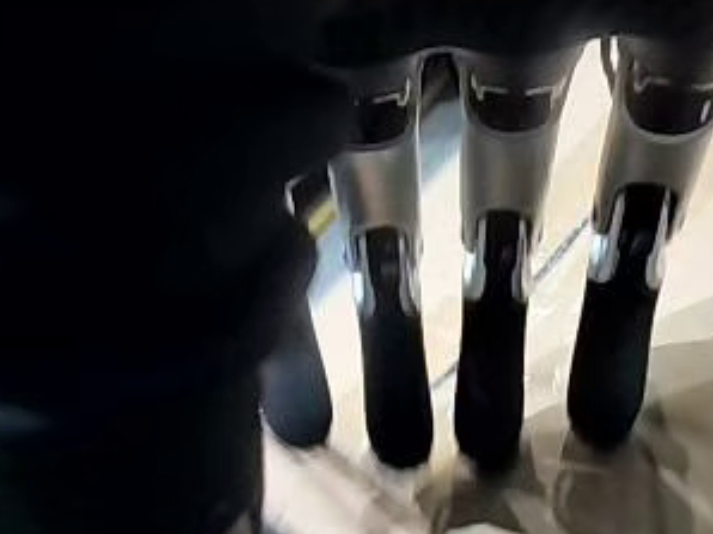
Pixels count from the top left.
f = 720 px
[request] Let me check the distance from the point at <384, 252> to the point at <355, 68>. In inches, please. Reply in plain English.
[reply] The point at <384, 252> and the point at <355, 68> are 2.2 inches apart.
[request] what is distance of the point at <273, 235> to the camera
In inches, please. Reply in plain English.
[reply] The point at <273, 235> lies at roughly 2.6 inches from the camera.
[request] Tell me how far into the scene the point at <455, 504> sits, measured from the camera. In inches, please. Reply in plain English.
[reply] The range from the camera to the point at <455, 504> is 5.4 inches.
